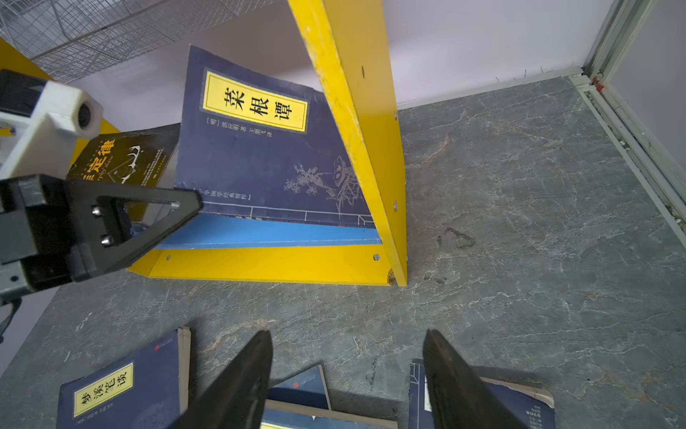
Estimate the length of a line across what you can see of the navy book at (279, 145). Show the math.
Real size ≈ 13.3 cm
Endpoints: (272, 219), (287, 81)
Apparent size = √((287 − 272)² + (219 − 81)²) = 139 px
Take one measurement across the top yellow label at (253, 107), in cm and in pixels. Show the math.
Real size ≈ 3.2 cm
Endpoints: (250, 121), (259, 88)
Apparent size = √((259 − 250)² + (121 − 88)²) = 34 px
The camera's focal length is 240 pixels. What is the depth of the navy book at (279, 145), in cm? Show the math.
Depth = focal length × real size / apparent size = 240 × 13.3 / 139 = 23.0 cm
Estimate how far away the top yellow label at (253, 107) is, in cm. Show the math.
Depth = focal length × real size / apparent size = 240 × 3.2 / 34 = 22.6 cm
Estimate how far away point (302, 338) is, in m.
0.34
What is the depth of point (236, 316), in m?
0.39
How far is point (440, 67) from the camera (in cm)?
48.9
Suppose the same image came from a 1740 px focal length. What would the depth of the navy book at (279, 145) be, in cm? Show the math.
Depth = focal length × real size / apparent size = 1740 × 13.3 / 139 = 166.5 cm
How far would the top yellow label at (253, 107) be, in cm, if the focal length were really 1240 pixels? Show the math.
Depth = focal length × real size / apparent size = 1240 × 3.2 / 34 = 116.7 cm
